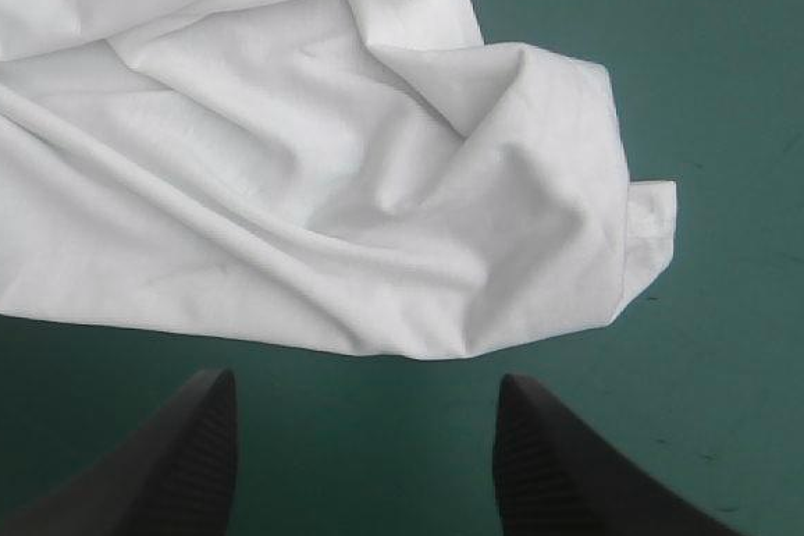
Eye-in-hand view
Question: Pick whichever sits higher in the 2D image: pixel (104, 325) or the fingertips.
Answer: Pixel (104, 325)

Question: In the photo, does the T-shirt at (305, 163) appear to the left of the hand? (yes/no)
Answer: Yes

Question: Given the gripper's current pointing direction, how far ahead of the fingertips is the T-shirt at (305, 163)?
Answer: 16.5 centimetres

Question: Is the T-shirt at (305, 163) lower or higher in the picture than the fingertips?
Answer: Higher

